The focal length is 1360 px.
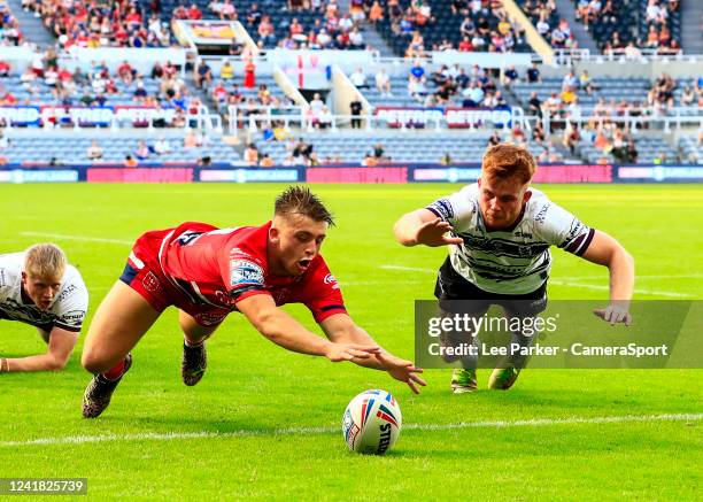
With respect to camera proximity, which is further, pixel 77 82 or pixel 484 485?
pixel 77 82

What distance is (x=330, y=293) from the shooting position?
8062 mm

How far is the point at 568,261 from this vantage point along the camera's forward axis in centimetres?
2097

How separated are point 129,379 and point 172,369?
25.9 inches

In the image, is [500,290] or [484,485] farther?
[500,290]

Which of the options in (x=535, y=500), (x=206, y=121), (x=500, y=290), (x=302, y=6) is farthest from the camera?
(x=302, y=6)

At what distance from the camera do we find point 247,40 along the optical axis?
6247 centimetres

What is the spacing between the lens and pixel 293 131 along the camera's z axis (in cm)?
5662

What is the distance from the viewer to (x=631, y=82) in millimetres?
65875

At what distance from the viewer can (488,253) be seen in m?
9.62

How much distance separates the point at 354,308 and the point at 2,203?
70.2 feet

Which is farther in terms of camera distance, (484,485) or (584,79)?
(584,79)

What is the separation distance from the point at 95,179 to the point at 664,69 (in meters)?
29.4

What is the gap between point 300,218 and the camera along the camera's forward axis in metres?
7.40

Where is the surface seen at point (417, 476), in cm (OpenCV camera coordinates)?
(35, 119, 716)

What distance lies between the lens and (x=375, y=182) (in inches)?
2103

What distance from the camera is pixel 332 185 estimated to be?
166ft

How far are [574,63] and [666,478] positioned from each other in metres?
60.4

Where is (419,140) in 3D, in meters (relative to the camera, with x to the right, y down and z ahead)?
(2.91, -4.70, 57.94)

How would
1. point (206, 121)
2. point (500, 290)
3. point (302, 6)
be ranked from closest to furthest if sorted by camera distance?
1. point (500, 290)
2. point (206, 121)
3. point (302, 6)

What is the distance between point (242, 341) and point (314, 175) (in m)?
39.6

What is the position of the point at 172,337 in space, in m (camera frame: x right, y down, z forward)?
(-1.74, 0.84, 13.23)

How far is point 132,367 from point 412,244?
3883mm
